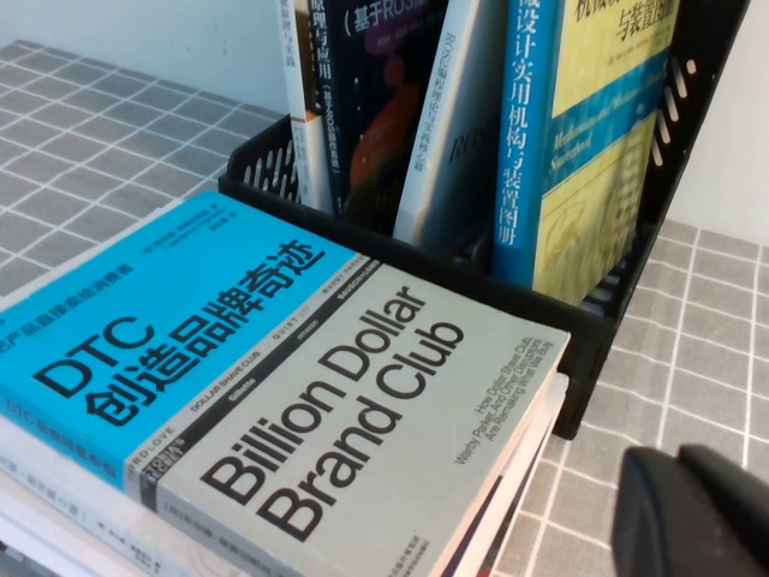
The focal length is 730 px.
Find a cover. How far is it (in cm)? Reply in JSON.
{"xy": [319, 411], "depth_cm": 31.7}
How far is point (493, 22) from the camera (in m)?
0.380
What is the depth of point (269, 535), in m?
0.269
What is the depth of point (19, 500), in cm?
31.2
